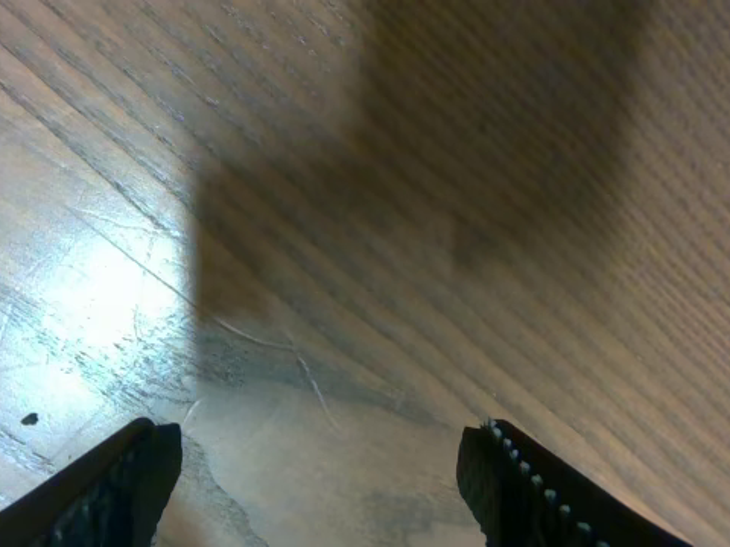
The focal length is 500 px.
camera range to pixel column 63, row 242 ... 11.5 cm
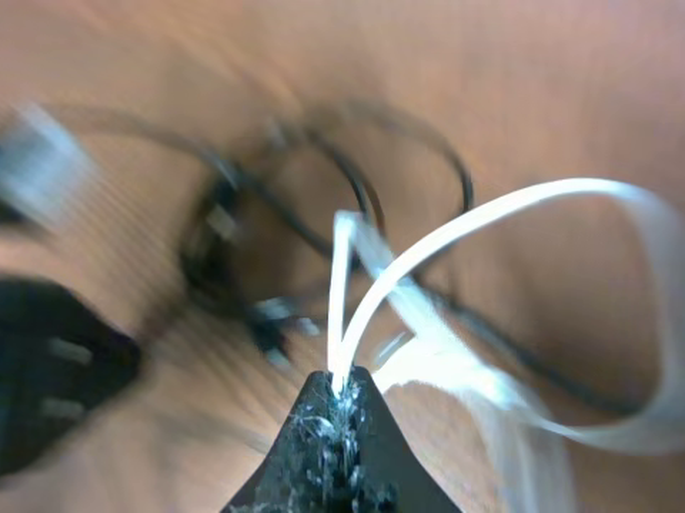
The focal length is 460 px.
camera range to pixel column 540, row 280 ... 22.9 cm
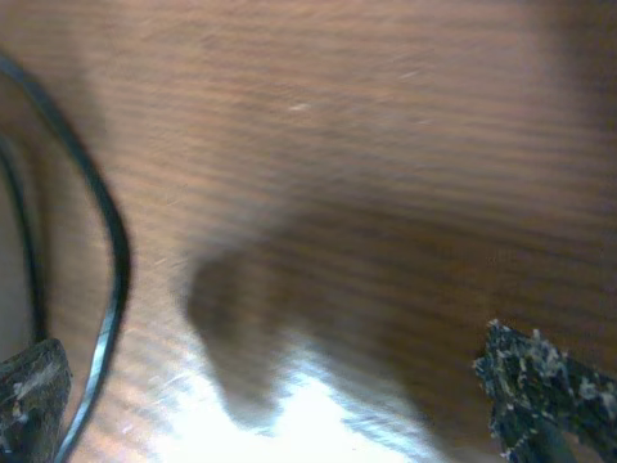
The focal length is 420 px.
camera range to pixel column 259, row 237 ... 12.0 cm
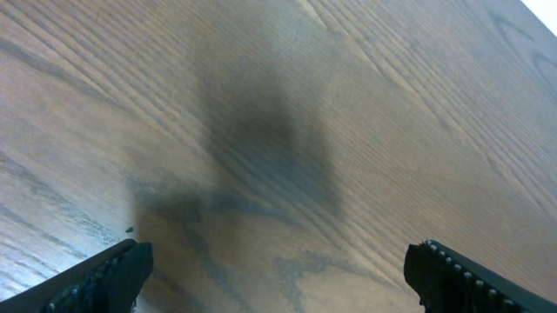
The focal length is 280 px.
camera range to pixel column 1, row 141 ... 16.4 cm
